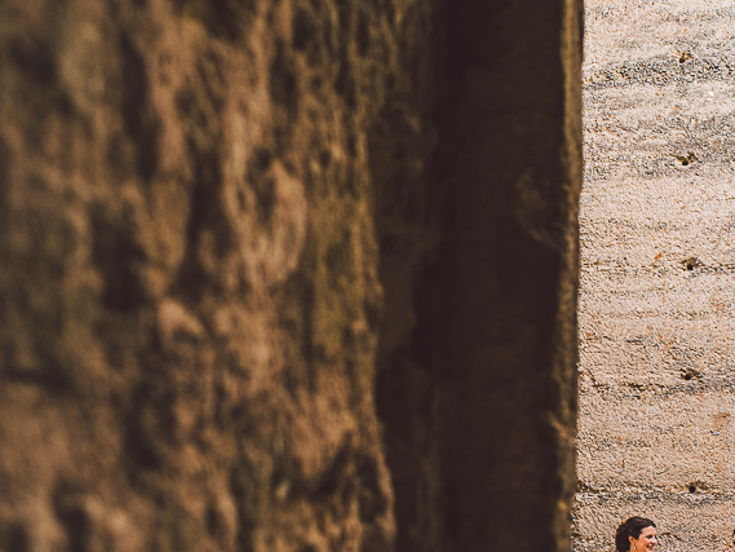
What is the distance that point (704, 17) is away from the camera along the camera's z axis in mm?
6560

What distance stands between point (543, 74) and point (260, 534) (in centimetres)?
81

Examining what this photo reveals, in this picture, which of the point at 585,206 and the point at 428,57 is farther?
the point at 585,206

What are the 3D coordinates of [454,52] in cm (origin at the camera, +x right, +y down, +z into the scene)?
(12, -30, 128)

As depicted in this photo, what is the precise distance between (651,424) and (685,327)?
0.66 metres

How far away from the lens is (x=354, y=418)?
0.90 metres

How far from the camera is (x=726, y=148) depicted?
20.9ft

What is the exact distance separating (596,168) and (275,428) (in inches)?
240

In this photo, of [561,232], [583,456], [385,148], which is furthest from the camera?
[583,456]

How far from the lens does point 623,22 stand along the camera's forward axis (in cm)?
668

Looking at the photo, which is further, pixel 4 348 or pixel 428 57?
pixel 428 57

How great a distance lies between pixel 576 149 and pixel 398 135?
0.41m

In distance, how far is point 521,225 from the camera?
1.24m

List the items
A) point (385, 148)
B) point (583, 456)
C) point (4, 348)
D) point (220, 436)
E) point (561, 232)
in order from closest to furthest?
point (4, 348), point (220, 436), point (385, 148), point (561, 232), point (583, 456)

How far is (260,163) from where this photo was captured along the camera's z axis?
0.71 metres

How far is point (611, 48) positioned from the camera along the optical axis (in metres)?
6.66

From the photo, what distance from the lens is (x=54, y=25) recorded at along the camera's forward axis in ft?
1.62

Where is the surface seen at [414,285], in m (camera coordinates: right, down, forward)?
(0.06, 0.01, 1.14)

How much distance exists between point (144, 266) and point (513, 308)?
0.74 m

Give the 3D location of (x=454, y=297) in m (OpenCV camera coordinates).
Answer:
(0.11, 0.03, 1.22)

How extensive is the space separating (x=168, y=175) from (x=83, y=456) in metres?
0.18

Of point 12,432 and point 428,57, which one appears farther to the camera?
point 428,57

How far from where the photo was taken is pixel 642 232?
251 inches
